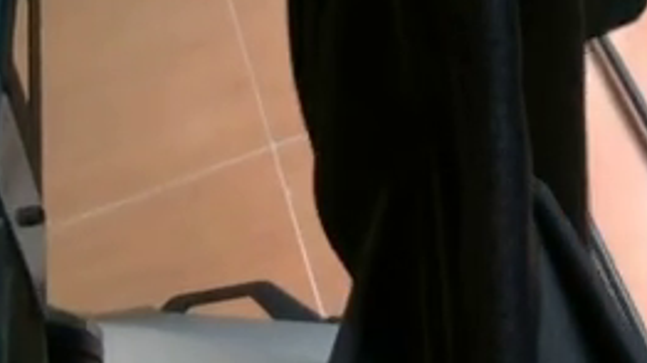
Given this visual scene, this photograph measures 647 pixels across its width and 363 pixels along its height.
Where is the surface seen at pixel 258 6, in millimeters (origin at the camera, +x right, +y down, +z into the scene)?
(-115, -322, 1509)

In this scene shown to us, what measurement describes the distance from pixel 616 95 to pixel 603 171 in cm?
14.4

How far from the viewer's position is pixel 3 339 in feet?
1.250

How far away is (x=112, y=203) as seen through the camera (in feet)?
4.607

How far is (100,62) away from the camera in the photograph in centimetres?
155.1

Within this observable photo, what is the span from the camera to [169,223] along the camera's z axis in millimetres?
1359

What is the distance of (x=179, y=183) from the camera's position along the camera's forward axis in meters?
1.386

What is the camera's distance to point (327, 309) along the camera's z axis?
1225 millimetres

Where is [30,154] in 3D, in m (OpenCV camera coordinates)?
(-0.154, -0.014, 0.442)

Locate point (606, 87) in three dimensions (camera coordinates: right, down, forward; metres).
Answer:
(0.475, -0.157, 1.304)

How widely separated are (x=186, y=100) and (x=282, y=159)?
23.0 centimetres

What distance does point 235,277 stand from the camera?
50.53 inches

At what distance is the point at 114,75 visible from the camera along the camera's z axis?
5.010 ft

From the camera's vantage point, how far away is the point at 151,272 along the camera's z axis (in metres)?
1.325

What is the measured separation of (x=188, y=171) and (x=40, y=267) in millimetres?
971
